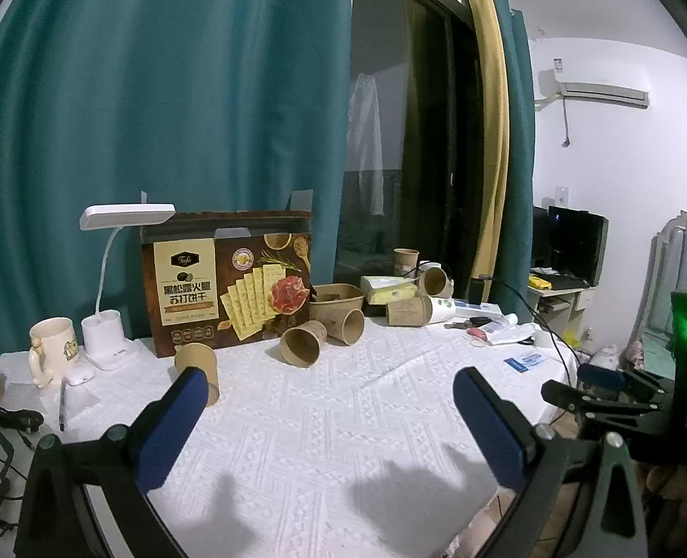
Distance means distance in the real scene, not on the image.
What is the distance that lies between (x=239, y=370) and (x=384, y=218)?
48.50 inches

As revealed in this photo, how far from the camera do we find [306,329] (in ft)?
1.598

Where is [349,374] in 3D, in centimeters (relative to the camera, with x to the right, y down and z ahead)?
(1.1, 16.3, 48.3)

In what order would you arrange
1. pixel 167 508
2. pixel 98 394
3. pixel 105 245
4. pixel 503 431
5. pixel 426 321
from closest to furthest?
1. pixel 503 431
2. pixel 167 508
3. pixel 98 394
4. pixel 105 245
5. pixel 426 321

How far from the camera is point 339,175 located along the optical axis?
0.659 m

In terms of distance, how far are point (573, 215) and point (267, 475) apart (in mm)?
2099

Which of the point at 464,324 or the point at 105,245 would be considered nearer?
the point at 105,245

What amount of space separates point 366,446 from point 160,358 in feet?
1.310

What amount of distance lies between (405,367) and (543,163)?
2174 millimetres

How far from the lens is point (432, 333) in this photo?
2.123ft

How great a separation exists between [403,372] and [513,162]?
42.07 inches

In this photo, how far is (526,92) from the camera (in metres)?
1.176

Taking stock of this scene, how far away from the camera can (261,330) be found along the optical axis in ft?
1.864

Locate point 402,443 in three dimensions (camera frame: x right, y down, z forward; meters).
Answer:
(0.079, 0.210, 0.328)

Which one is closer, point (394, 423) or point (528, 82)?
point (394, 423)

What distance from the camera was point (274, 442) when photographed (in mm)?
315

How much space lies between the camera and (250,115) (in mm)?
558

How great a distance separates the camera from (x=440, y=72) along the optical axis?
3.736ft

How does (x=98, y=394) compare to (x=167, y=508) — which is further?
(x=98, y=394)

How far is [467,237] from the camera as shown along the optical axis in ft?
4.011

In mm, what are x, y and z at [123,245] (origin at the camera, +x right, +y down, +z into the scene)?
(-437, -69, 457)

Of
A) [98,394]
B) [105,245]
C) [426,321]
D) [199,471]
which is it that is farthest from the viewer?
[426,321]

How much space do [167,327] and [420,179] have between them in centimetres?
126.8
